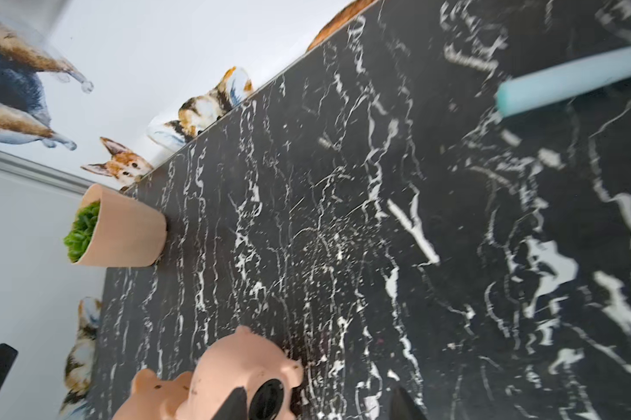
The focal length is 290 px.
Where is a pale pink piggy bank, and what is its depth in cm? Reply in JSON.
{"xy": [242, 359], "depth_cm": 27.6}
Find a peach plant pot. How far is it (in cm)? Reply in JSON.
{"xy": [129, 231], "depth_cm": 50.4}
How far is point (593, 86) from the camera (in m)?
0.220
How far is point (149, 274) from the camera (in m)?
0.589
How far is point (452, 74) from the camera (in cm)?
30.3
